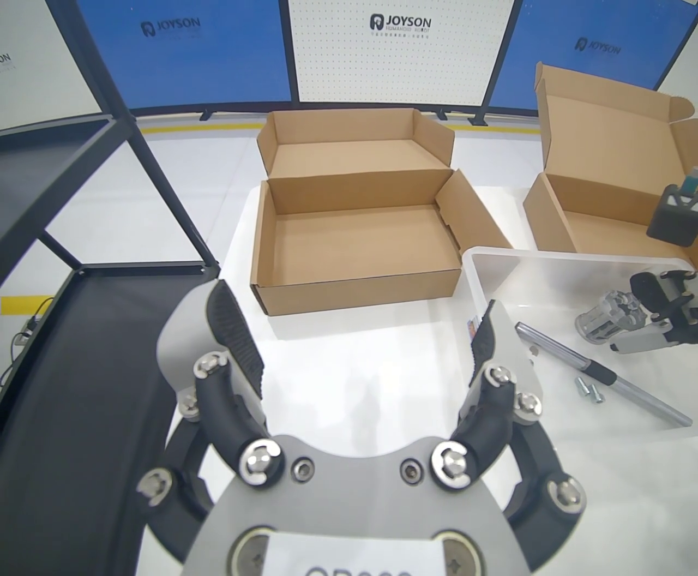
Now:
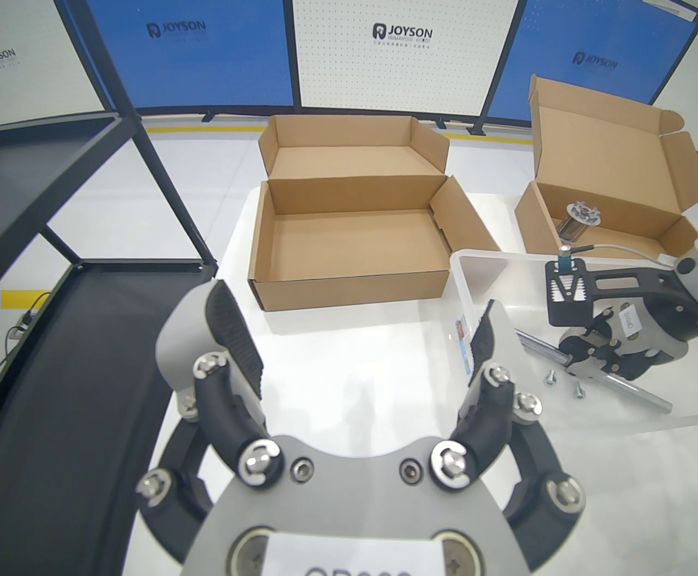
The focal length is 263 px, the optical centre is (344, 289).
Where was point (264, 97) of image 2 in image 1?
[261, 93]
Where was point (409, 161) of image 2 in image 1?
[412, 155]
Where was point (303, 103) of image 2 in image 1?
[301, 99]
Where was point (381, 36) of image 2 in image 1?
[379, 27]
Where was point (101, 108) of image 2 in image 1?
[97, 110]
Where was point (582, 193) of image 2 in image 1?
[593, 184]
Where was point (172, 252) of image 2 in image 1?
[173, 255]
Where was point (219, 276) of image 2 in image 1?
[221, 277]
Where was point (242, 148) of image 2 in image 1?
[241, 146]
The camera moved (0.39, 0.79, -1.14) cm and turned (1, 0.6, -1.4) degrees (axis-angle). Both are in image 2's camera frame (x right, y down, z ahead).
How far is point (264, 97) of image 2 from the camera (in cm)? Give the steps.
Same point in image 1: (261, 93)
Lens distortion: too large to triangulate
Depth ≈ 179.8 cm
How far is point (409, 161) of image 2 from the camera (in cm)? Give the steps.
Same point in image 1: (412, 155)
Lens distortion: small
With the camera's turn undone = (412, 155) rotated by (-1, -0.6, 1.4) degrees = (412, 163)
Shift in x = 412 − 409 = 3 px, too small to triangulate
Depth ≈ 50.9 cm
